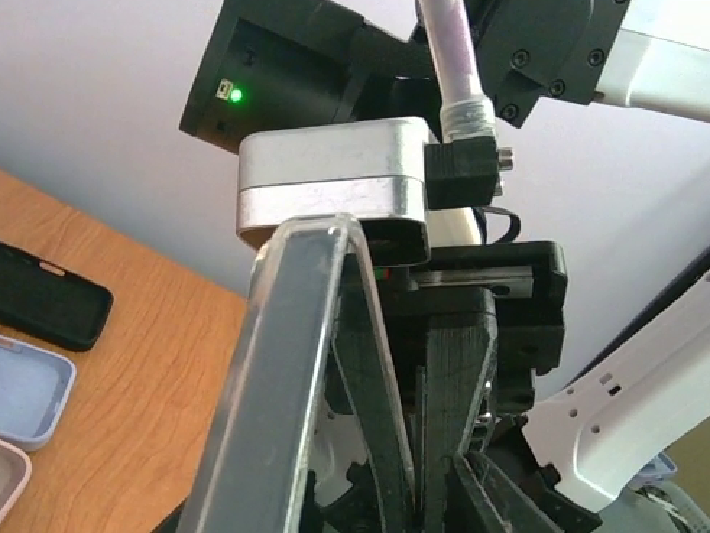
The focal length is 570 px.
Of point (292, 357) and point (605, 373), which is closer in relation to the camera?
point (292, 357)

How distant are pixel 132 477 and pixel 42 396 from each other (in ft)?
0.26

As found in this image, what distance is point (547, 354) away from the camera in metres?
0.19

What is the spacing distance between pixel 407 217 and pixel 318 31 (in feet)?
0.40

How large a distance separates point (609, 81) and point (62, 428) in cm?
36.1

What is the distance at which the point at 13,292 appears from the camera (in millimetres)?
411

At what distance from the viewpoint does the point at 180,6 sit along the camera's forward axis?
20.73 inches

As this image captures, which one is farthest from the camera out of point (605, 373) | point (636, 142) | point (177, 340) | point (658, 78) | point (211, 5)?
point (636, 142)

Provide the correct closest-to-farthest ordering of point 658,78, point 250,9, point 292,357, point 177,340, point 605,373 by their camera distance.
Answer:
point 292,357
point 250,9
point 658,78
point 605,373
point 177,340

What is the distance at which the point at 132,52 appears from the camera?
1.775ft

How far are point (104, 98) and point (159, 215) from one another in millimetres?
130

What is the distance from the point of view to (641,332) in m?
0.36

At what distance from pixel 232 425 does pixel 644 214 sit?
690mm

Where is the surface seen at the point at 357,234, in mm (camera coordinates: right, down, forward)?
(0, -5, 84)

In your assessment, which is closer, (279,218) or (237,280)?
(279,218)

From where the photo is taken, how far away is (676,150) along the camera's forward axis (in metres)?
0.62

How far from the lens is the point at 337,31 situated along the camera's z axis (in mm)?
211

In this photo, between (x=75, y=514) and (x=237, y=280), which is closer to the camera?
(x=75, y=514)

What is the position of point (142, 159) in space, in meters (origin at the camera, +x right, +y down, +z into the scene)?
(-0.221, -0.111, 0.588)

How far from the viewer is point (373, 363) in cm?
10.8

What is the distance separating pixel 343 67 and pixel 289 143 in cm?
10.2

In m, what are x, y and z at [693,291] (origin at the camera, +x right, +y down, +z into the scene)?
(0.209, 0.015, 0.349)

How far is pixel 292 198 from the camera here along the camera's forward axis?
122 mm
